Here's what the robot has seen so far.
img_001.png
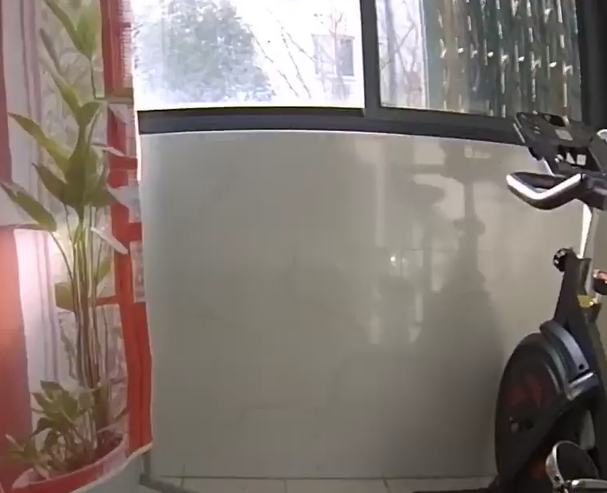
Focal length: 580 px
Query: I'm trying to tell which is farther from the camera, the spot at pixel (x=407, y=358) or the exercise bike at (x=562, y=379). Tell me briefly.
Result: the spot at pixel (x=407, y=358)
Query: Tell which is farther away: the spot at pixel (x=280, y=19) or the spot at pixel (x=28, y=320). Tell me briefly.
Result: The spot at pixel (x=280, y=19), I'd say.
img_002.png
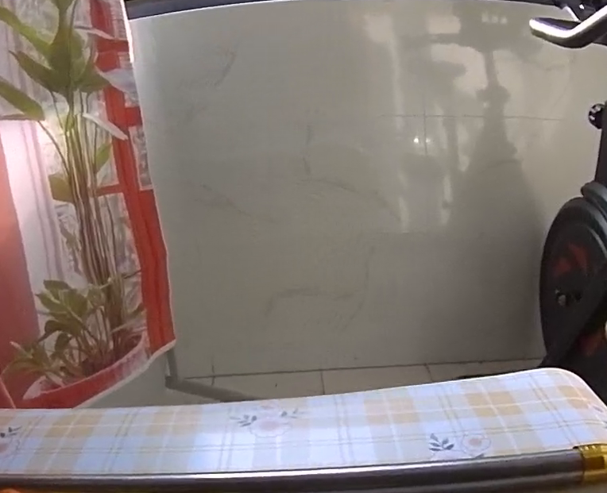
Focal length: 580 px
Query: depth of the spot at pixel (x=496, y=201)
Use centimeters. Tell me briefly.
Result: Close to 151cm.
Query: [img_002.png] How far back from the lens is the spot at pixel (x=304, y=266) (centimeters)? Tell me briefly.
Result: 152cm from the camera.
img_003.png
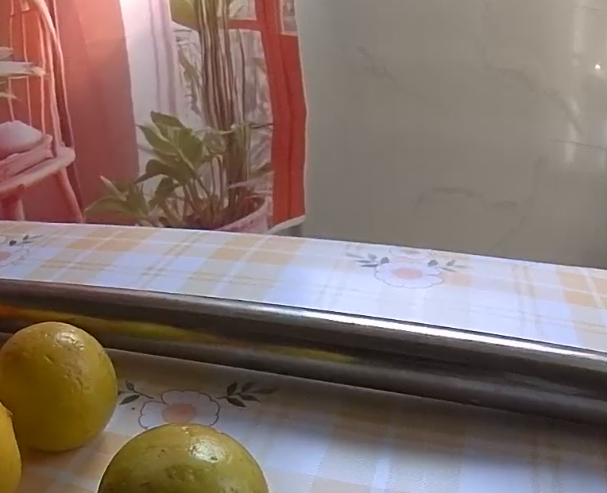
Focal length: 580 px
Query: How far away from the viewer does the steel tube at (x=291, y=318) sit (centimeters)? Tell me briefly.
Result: Roughly 23cm.
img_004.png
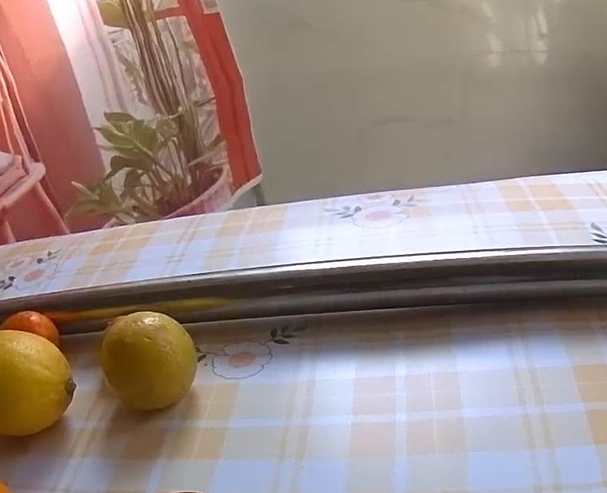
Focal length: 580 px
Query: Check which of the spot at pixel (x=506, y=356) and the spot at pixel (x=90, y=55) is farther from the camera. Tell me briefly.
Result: It would be the spot at pixel (x=90, y=55).
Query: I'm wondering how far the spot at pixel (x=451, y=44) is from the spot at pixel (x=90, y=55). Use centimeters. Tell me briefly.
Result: 78cm
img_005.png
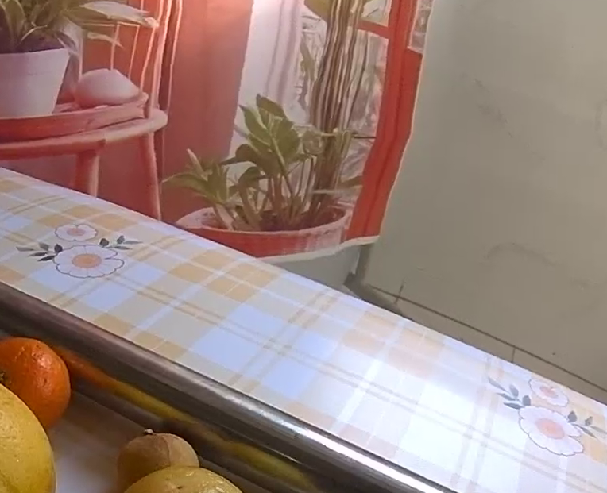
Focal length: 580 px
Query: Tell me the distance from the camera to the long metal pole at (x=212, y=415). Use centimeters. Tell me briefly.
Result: Its depth is about 20cm.
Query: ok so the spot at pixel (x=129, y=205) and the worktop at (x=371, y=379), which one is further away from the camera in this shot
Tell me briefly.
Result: The spot at pixel (x=129, y=205) is the more distant one.
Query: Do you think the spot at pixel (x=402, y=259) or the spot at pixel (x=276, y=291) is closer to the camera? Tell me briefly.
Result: Looks like the spot at pixel (x=276, y=291).
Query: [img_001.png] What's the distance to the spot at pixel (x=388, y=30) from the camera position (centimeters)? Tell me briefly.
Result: The camera is 166cm from the spot at pixel (x=388, y=30).
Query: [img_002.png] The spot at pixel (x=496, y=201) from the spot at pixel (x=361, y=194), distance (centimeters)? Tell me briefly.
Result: Roughly 36cm in a straight line.
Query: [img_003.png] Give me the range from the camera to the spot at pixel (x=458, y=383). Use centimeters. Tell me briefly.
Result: 21cm.
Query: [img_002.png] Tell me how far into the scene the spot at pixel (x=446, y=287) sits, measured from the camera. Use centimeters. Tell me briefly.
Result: Looks like 156cm.
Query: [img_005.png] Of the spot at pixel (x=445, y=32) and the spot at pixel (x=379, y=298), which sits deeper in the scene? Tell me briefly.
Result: It would be the spot at pixel (x=379, y=298).
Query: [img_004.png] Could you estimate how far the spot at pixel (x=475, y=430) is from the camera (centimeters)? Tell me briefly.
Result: Estimated at 23cm.
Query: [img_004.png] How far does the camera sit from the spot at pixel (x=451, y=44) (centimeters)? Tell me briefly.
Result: About 128cm.
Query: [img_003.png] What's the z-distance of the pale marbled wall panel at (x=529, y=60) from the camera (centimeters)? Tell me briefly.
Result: Approximately 116cm.
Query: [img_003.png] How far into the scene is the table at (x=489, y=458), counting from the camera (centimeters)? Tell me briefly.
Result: Maybe 19cm.
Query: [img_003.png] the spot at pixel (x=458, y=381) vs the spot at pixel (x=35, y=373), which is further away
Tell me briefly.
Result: It's the spot at pixel (x=458, y=381).
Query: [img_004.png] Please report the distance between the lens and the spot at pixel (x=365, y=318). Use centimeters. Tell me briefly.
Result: About 31cm.
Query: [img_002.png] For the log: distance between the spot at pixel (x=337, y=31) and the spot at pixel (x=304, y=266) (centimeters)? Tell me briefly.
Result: I get 60cm.
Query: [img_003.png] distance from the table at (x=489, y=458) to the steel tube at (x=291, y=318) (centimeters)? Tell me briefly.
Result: That's roughly 9cm.
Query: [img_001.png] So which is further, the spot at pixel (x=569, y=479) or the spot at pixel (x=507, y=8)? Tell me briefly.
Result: The spot at pixel (x=507, y=8) sits farther back.
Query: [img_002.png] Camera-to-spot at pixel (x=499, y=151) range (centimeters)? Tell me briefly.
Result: It's 148cm away.
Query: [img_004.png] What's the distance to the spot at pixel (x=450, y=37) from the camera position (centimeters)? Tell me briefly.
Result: 127cm, roughly.
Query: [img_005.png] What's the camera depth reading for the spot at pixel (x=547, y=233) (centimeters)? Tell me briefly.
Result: Approximately 118cm.
